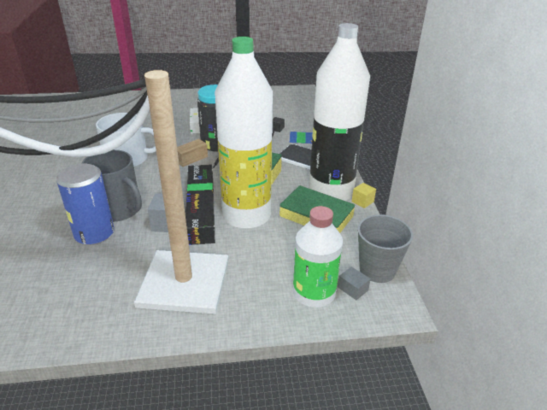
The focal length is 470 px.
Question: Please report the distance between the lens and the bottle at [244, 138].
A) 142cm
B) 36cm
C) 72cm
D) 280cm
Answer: C) 72cm

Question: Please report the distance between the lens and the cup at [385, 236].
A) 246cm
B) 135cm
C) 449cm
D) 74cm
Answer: D) 74cm

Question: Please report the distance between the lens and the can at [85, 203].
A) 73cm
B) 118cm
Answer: A) 73cm

